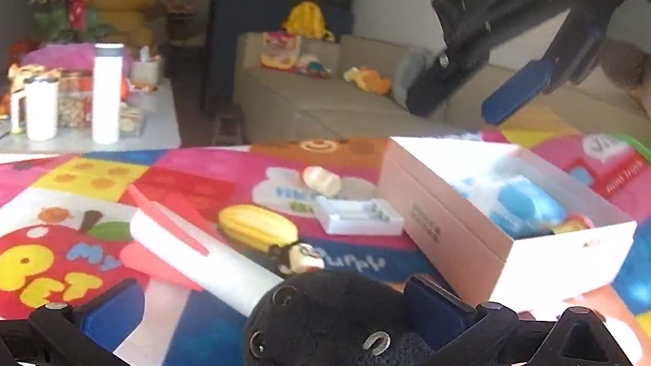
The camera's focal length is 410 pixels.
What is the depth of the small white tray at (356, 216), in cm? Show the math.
Actual span ≈ 8.1 cm
Edge pixels: (314, 214), (403, 219)
Apparent span = sqrt((403 - 314)^2 + (219 - 214)^2) = 89 px
Depth = focal length * actual span / apparent span = 410 * 8.1 / 89 = 37.3 cm
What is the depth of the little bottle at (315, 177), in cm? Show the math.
Actual span ≈ 4.5 cm
Edge pixels: (302, 171), (340, 190)
Apparent span = sqrt((340 - 302)^2 + (190 - 171)^2) = 42 px
Depth = focal length * actual span / apparent span = 410 * 4.5 / 42 = 43.9 cm
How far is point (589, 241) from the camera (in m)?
0.244
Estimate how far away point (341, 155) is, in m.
0.538
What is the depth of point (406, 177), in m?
0.355
